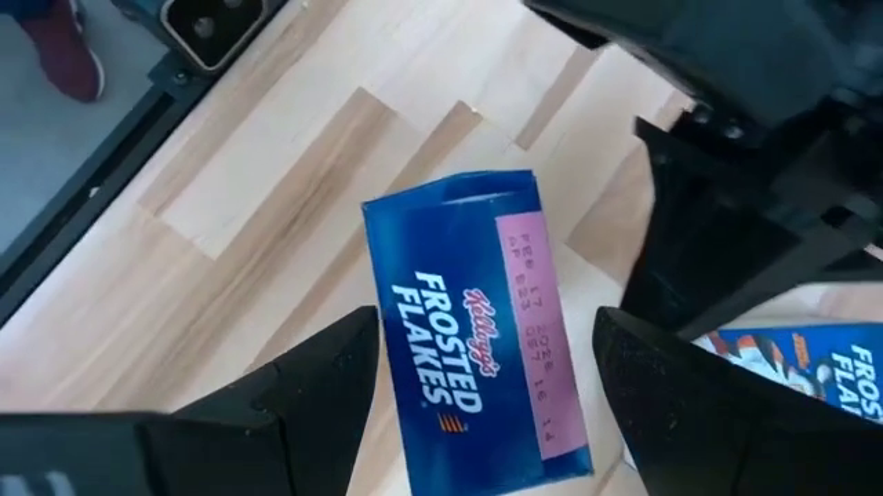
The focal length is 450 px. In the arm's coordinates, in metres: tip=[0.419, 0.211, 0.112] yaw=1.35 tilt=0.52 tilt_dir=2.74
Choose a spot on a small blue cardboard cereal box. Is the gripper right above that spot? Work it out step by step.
Small blue cardboard cereal box: pixel (494, 441)
Going straight down, the gripper lands at: (487, 325)
Error right in the picture ≈ -0.002 m
Error up in the picture ≈ -0.023 m
Picture right, in the arm's axes = (cos(yaw), sin(yaw)) = (cos(1.35), sin(1.35)) = (0.219, 0.976)
Picture up, in the arm's axes = (-sin(yaw), cos(yaw)) = (-0.976, 0.219)
Move = error right × picture right + error up × picture up = -0.002 × (0.219, 0.976) + (-0.023) × (-0.976, 0.219) = (0.022, -0.007) m
New position = tip + move = (0.419, 0.211) + (0.022, -0.007) = (0.441, 0.204) m
Distance to move = √(0.022² + (-0.007)²) = 0.023 m
Lined up (within 0.02 m)? 0.023 ≥ 0.02, so no
